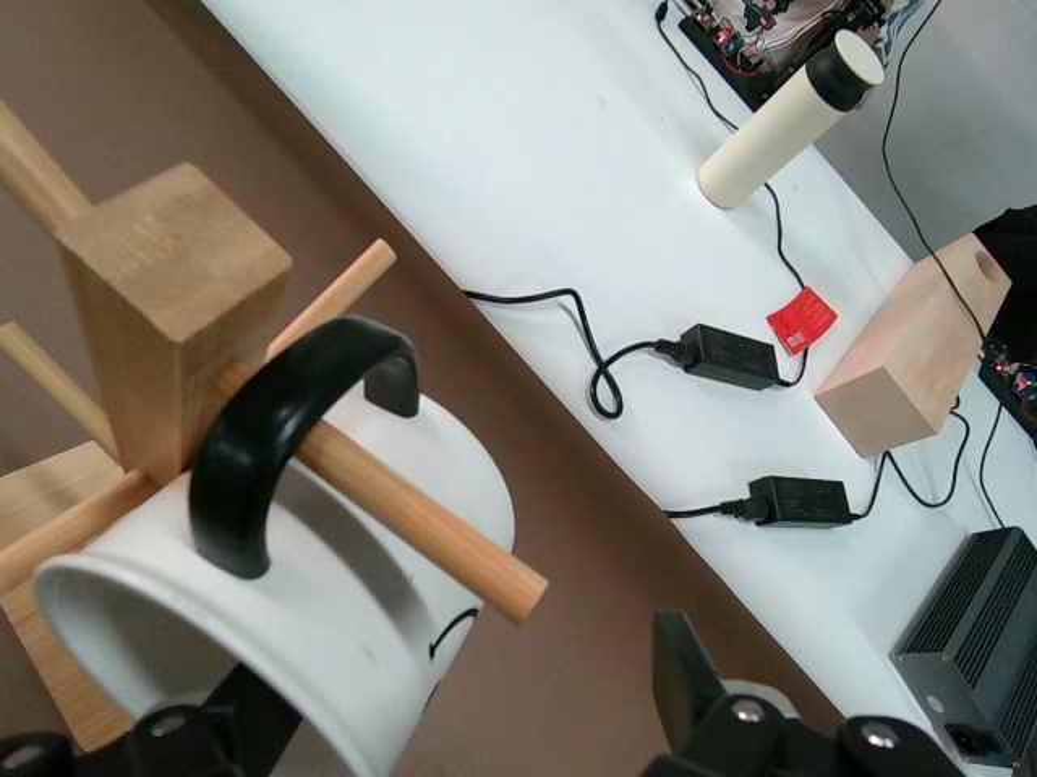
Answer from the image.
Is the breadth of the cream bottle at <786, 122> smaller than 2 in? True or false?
false
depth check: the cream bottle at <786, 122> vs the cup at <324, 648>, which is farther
the cream bottle
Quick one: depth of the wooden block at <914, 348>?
69.1 cm
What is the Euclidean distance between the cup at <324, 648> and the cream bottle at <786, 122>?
72.4 cm
